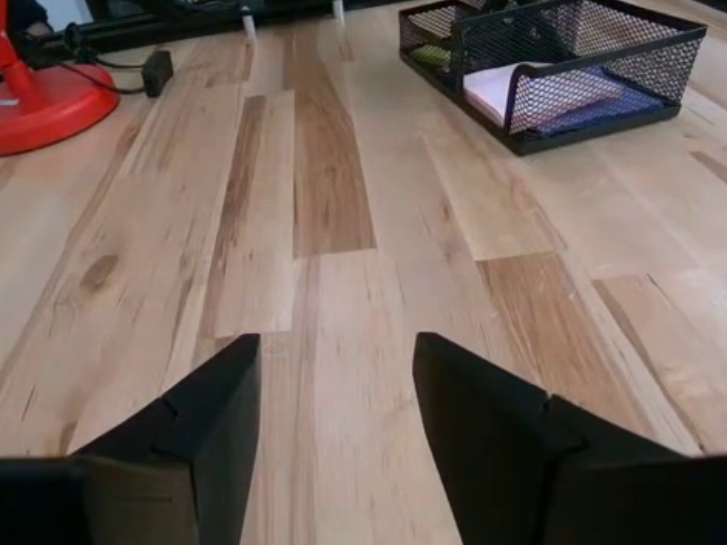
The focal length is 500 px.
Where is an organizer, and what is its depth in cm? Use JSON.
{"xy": [625, 91], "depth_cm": 30.2}
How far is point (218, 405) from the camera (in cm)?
7.0
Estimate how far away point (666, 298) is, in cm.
20.4
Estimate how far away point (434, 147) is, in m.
0.32
